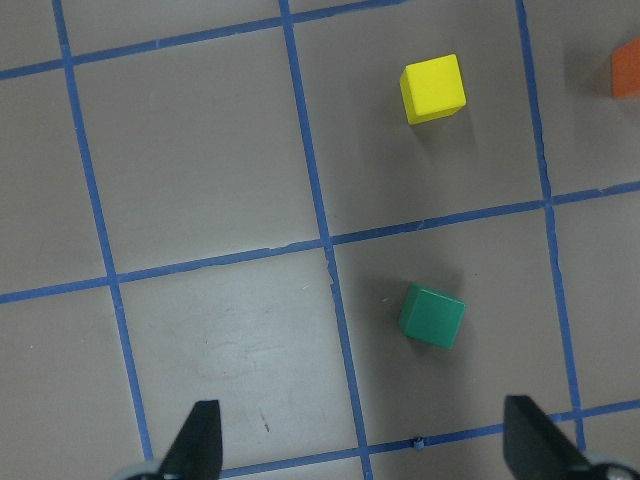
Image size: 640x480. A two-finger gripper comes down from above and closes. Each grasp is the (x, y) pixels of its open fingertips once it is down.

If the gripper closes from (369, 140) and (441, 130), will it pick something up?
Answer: No

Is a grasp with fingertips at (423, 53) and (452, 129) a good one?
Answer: Yes

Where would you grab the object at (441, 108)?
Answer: [[424, 59], [436, 127]]

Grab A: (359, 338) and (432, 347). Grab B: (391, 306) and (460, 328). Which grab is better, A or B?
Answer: B

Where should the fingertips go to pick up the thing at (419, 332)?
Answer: [[392, 304], [463, 319]]

